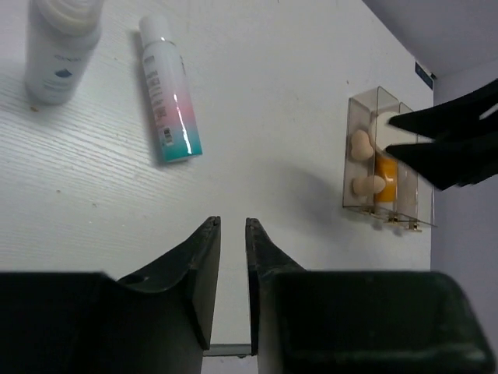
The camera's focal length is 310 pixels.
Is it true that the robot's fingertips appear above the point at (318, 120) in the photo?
No.

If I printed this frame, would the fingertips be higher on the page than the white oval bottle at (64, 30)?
No.

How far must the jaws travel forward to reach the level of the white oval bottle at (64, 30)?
11.3 cm.

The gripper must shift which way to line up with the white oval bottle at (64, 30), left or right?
Left.

